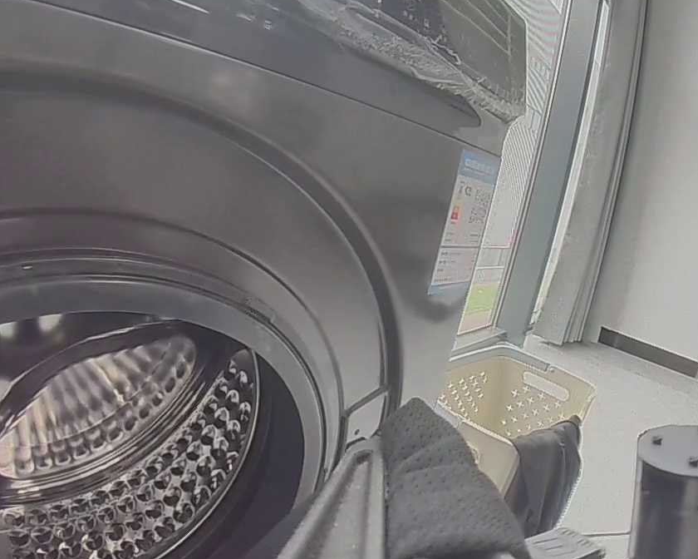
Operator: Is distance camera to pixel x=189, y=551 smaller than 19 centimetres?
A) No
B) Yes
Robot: A
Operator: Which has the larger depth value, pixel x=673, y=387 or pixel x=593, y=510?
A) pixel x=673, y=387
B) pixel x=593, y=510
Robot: A
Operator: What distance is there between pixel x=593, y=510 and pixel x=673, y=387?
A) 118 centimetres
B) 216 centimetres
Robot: A
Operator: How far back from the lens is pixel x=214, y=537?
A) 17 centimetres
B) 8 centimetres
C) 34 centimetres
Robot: C
